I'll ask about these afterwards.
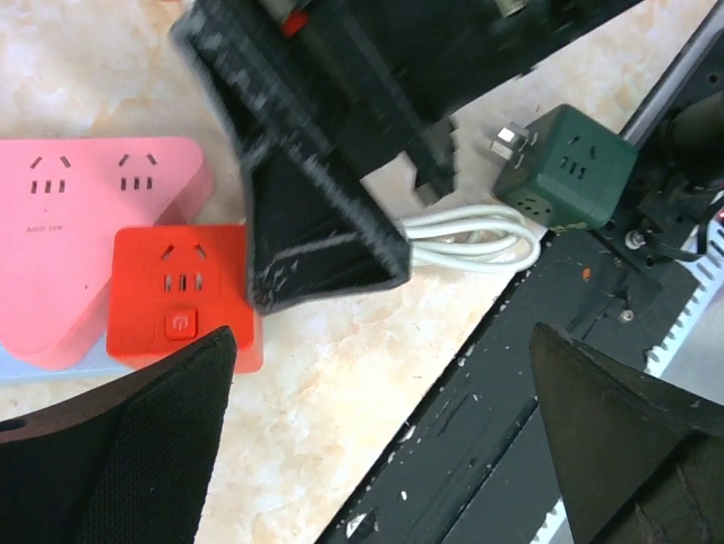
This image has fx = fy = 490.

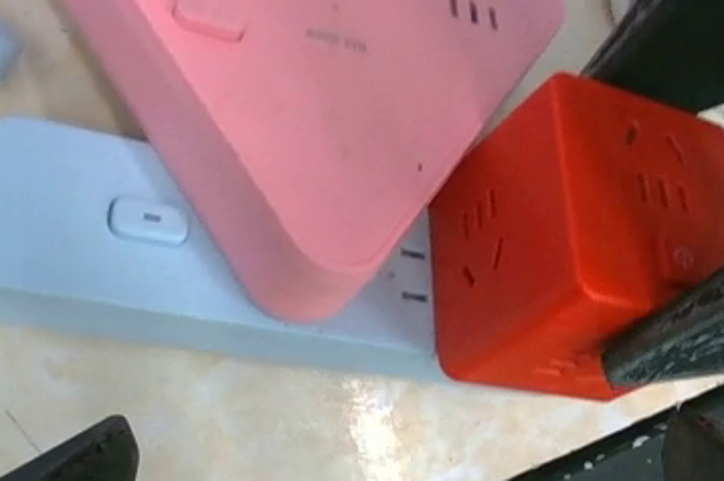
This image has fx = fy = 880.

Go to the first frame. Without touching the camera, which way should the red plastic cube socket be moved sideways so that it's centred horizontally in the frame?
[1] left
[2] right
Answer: 2
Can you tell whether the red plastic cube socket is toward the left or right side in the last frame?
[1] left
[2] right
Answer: 2
